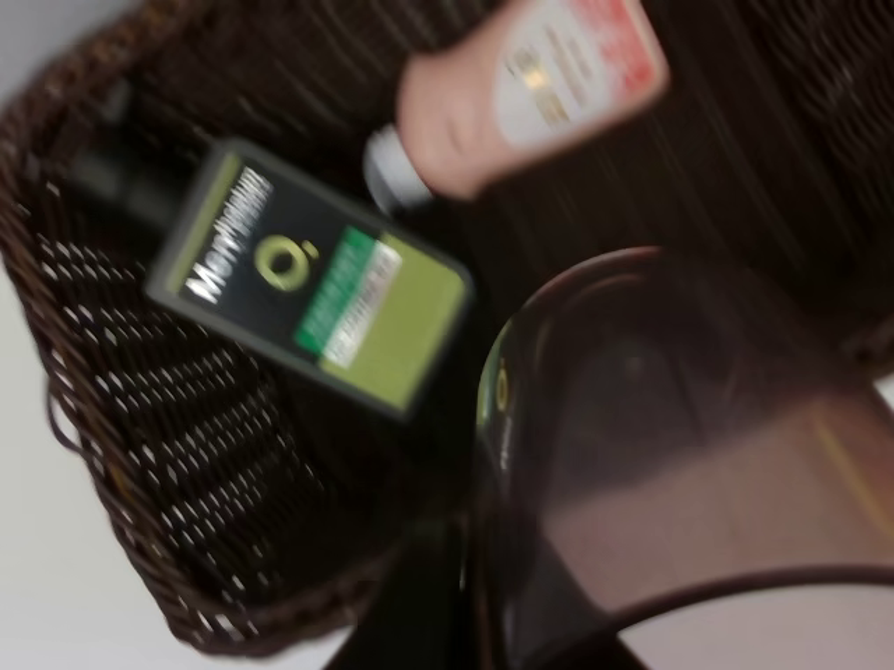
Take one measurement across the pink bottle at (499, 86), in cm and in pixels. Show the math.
Real size ≈ 4.9 cm
Edge pixels: (472, 34), (537, 159)
Size in the image = √((537 - 472)² + (159 - 34)²) = 141 px
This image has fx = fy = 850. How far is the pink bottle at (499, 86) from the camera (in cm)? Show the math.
Depth = focal length × real size / size in the image = 850 × 4.9 / 141 = 29.5 cm
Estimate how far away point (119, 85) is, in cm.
27.9
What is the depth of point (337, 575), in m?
0.255
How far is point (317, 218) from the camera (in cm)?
28.7
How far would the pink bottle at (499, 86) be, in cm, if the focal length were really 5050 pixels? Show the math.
Depth = focal length × real size / size in the image = 5050 × 4.9 / 141 = 175.5 cm
